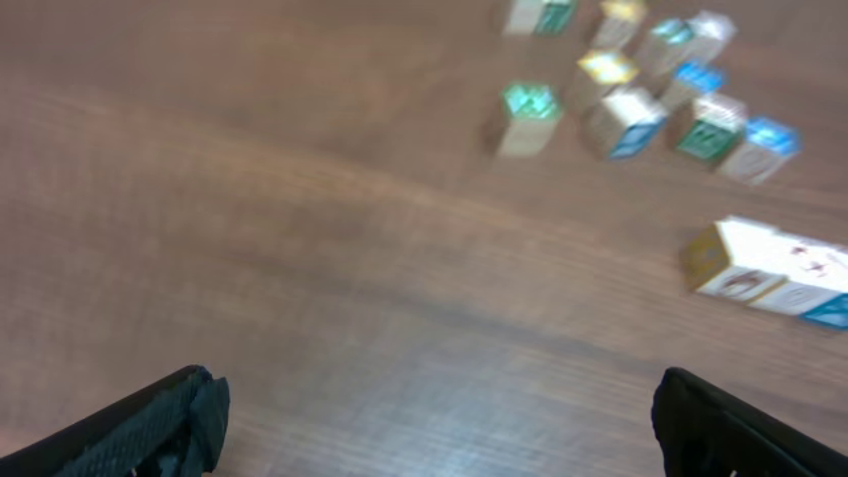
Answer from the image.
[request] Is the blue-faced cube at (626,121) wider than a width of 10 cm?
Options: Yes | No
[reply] No
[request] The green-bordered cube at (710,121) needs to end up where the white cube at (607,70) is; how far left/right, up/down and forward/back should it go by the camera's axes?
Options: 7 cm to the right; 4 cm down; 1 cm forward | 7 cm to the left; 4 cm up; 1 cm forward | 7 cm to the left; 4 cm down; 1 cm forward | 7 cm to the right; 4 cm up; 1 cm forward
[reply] 7 cm to the left; 4 cm up; 1 cm forward
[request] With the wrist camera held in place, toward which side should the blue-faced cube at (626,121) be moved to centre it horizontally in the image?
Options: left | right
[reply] left
